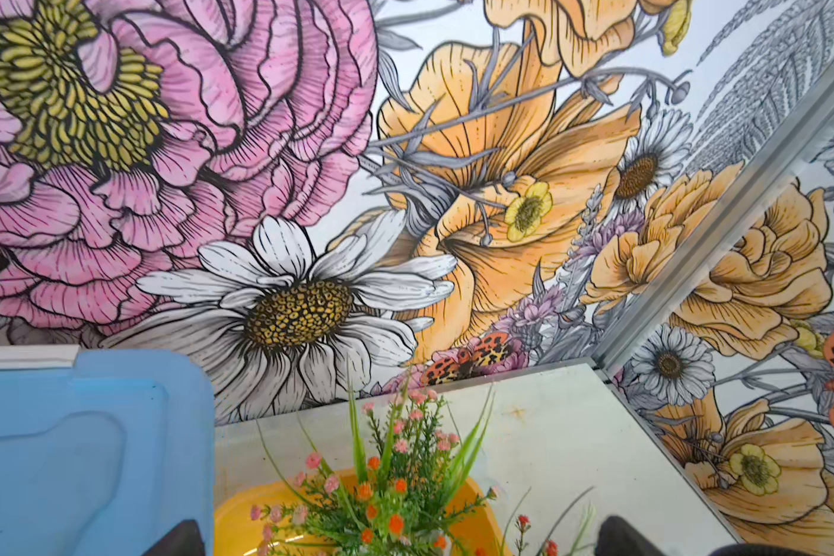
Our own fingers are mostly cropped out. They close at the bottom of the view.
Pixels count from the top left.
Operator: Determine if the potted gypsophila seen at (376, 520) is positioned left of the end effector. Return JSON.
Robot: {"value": true}
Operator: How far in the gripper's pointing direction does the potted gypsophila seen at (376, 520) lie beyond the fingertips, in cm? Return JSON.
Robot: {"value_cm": 11.3}
